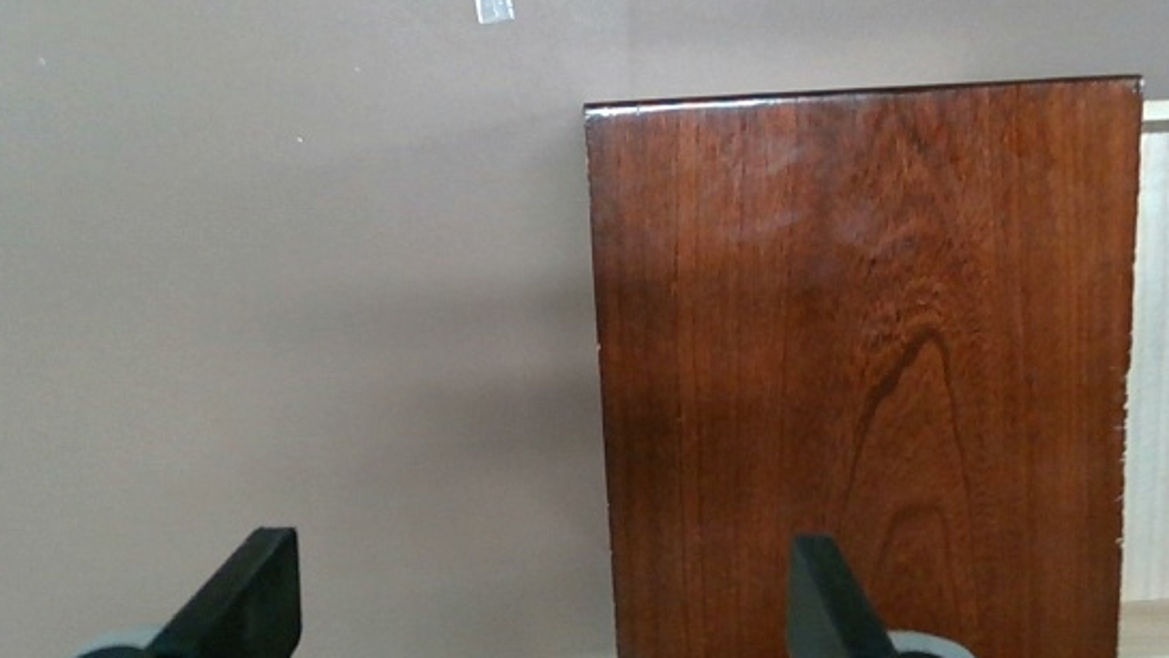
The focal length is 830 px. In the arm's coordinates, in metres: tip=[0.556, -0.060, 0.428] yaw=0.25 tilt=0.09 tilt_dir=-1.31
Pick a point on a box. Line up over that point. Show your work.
Box: at (861, 401)
Going straight down, the gripper lands at: (583, 217)
Gap right in the image ≈ 0.135 m
Gap up in the image ≈ -0.059 m
Image right, in the arm's axes = (cos(yaw), sin(yaw)) = (cos(0.25), sin(0.25)) = (0.969, 0.247)
Image up, in the arm's axes = (-sin(yaw), cos(yaw)) = (-0.247, 0.969)
Move = gap right · image right + gap up · image up = 0.135 · (0.969, 0.247) + (-0.059) · (-0.247, 0.969) = (0.145, -0.024) m
New position = tip + move = (0.556, -0.060) + (0.145, -0.024) = (0.701, -0.084) m
Distance to move = √(0.145² + (-0.024)²) = 0.147 m
Lined up before the move (within 0.02 m)? 0.147 ≥ 0.02, so no
